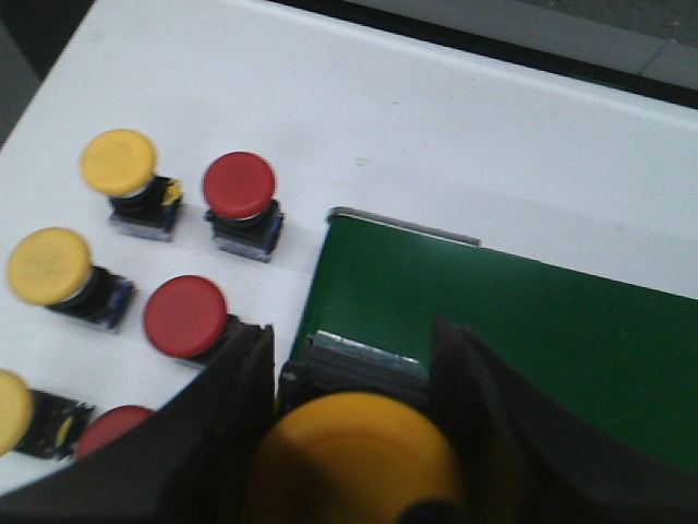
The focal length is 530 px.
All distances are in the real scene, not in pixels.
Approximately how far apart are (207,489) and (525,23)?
0.389m

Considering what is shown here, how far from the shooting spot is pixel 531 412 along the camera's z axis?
0.276 feet

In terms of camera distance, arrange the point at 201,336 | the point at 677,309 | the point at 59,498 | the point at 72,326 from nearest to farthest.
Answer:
the point at 59,498, the point at 201,336, the point at 677,309, the point at 72,326

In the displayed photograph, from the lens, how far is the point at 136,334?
0.314 metres

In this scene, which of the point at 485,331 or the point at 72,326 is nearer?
the point at 485,331

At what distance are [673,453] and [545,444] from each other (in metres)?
0.219

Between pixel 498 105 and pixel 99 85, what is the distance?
285mm

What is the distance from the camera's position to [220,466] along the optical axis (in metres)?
0.083

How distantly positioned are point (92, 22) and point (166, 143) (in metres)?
0.120

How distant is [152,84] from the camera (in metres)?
0.380

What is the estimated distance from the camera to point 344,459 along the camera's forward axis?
94 millimetres

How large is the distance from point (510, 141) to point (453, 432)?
0.311m

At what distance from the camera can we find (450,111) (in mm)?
390

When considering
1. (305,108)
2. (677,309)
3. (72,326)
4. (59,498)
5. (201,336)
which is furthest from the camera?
(305,108)

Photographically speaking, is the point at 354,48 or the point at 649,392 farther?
the point at 354,48

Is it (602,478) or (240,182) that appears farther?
(240,182)

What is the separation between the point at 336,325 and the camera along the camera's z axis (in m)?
0.256

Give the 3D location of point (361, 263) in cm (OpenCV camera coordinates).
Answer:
(0.6, 1.3, 26.8)

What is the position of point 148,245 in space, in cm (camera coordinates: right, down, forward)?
(-12.5, 0.5, 33.4)

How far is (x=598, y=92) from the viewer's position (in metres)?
0.406

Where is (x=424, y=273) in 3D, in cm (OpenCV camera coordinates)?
(3.8, 1.8, 26.9)

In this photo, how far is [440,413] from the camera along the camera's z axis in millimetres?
116

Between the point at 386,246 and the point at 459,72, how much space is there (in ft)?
0.641
